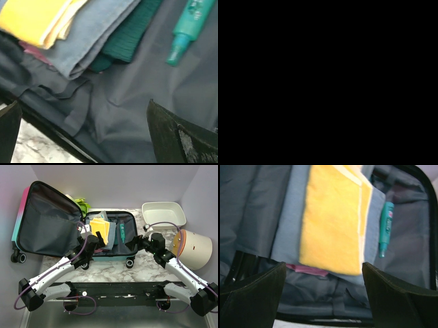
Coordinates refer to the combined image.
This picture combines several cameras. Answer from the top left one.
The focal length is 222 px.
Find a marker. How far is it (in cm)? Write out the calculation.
Pixel: (197, 0)
Edges: (187, 2), (208, 12)
Size in pixels = √((208 - 187)² + (12 - 2)²) = 23 px
True size ≈ 3.3 cm
Depth = focal length · true size / size in pixels = 222 · 3.3 / 23 = 31.9 cm
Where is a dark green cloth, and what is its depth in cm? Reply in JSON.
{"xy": [136, 28], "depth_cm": 32.6}
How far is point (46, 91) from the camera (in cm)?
38.3
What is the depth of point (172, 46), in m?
0.321
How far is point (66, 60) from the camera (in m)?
0.308
